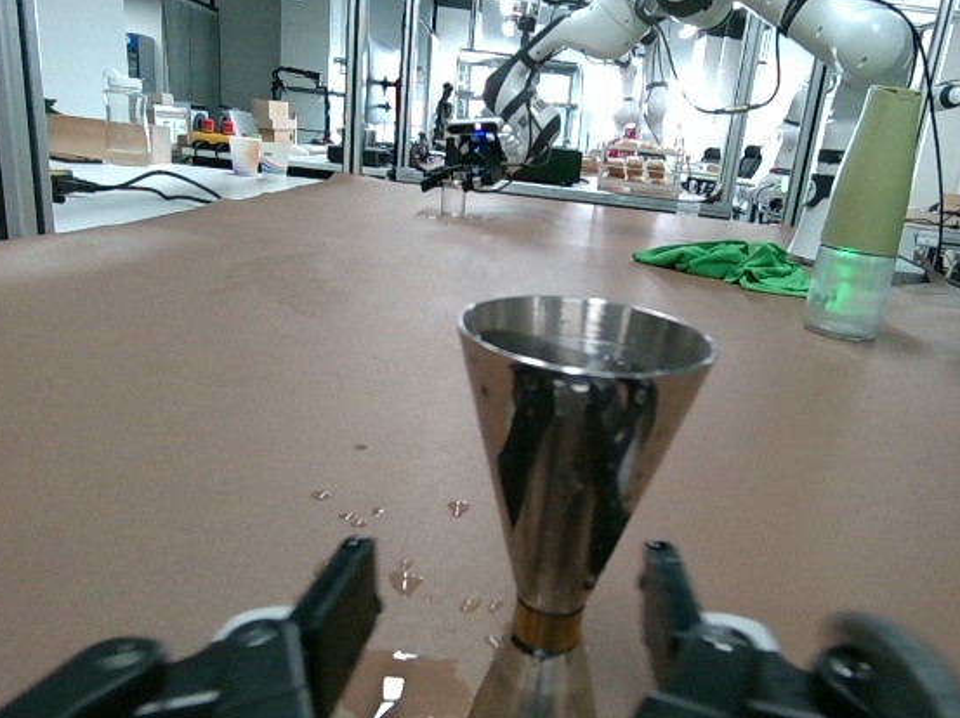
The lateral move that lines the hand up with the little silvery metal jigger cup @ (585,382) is 1.6 centimeters right.
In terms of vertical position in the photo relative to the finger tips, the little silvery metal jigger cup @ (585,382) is further up.
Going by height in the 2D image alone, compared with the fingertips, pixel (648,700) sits lower.
